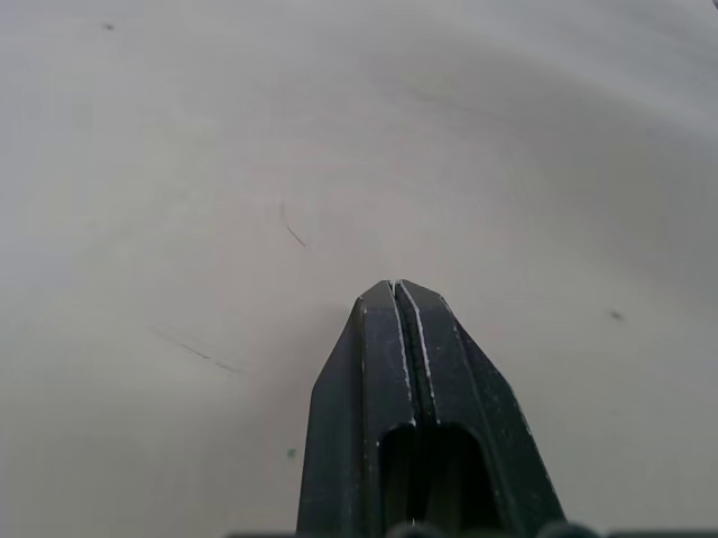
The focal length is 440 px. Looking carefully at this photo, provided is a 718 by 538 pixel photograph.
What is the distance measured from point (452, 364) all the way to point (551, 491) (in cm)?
2.0

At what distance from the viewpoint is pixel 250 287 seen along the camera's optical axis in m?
0.121

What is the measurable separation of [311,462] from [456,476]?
0.78 inches

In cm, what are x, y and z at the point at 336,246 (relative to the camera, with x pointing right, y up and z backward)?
(-0.7, 0.7, -13.5)

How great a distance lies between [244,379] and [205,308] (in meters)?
0.023

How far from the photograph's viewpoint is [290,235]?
0.135m

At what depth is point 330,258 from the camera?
5.18 inches

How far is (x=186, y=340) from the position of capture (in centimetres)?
10.9

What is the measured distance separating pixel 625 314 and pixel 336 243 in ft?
0.320

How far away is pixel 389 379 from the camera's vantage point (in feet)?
0.207

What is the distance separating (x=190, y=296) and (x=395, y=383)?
7.4 cm

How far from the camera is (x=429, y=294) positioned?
0.081m

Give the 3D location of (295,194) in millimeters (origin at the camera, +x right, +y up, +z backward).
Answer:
(-21, 24, -146)

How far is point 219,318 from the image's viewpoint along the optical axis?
0.373ft

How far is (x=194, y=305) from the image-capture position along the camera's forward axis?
115 mm

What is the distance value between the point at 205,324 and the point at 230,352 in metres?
0.011

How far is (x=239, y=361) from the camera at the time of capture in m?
0.107

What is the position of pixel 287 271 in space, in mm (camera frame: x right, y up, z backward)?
(-20, -1, -126)
